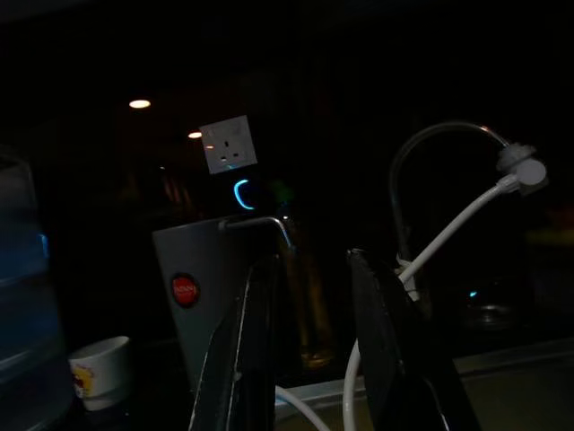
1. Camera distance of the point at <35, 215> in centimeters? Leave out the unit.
56.1
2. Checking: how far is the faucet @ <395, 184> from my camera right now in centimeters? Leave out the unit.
51.8
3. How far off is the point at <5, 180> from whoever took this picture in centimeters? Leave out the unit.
53.0
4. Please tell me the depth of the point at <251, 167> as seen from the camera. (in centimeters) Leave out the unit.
60.2
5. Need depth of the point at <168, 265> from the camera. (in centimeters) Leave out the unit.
48.1
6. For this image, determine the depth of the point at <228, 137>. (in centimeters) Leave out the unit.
60.4
